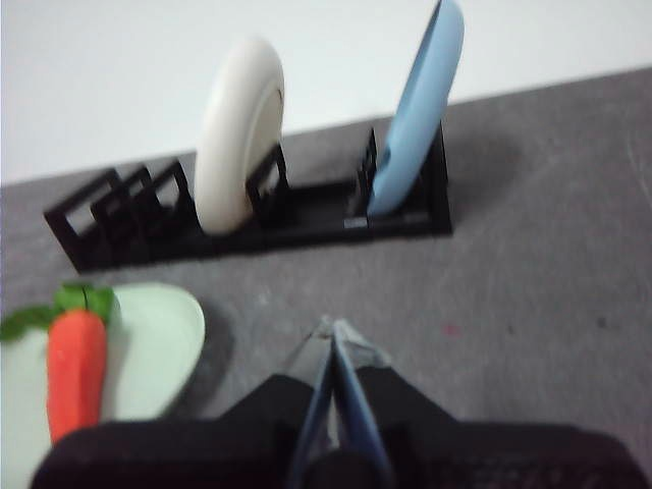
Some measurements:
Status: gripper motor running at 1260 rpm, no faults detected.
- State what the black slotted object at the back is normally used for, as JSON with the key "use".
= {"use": "holding dishes upright"}
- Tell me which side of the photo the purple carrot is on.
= Left side, but the carrot is orange-red.
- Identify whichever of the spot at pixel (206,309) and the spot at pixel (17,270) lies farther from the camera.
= spot at pixel (17,270)
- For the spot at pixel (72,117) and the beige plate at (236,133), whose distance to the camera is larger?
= spot at pixel (72,117)
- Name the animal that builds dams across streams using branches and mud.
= The beaver
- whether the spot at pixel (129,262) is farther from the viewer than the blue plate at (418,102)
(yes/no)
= Yes
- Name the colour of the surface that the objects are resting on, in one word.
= Grey
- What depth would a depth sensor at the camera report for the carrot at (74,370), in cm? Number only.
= 30.9
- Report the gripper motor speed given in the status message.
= 1260 rpm
